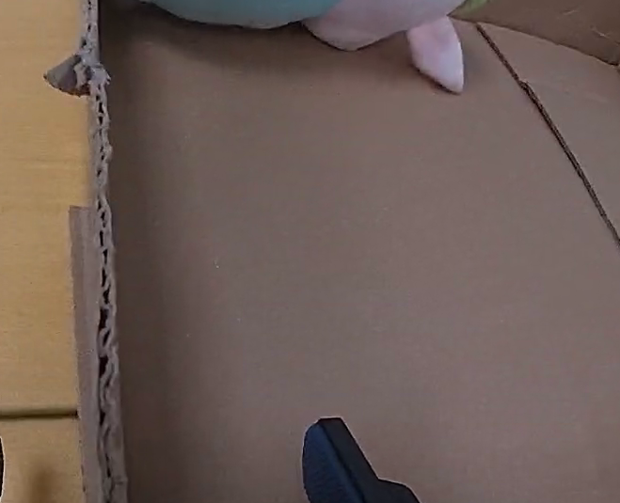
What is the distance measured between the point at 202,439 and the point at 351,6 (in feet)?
0.603

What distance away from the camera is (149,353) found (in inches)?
6.31

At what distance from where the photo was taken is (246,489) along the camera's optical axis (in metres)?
0.148

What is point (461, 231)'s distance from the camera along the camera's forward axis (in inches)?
9.34

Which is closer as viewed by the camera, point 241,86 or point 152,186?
point 152,186

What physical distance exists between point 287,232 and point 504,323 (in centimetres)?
9.2

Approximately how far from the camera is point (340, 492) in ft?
0.315

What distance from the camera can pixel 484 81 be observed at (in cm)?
32.6

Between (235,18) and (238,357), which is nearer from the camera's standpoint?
(238,357)

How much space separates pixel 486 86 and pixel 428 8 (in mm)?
91

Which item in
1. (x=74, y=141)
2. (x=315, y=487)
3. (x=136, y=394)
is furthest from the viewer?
(x=74, y=141)

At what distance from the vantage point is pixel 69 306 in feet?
0.537

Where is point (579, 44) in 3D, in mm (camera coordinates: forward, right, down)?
(432, 236, -168)

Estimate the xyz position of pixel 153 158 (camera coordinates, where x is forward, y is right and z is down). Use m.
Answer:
(0.204, -0.056, -0.034)

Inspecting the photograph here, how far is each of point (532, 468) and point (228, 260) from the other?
0.421 feet

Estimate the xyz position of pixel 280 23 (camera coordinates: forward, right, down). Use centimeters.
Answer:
(24.3, -0.9, -10.0)

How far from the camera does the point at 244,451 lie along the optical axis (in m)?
0.154

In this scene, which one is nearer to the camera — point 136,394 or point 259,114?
point 136,394

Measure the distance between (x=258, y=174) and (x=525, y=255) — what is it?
4.79 inches

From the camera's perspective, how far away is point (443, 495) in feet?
0.547

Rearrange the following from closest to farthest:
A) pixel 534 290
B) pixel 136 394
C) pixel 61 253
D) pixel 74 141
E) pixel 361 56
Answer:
pixel 136 394 < pixel 61 253 < pixel 74 141 < pixel 534 290 < pixel 361 56

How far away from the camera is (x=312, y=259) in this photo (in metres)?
0.201

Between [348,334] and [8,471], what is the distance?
0.111m
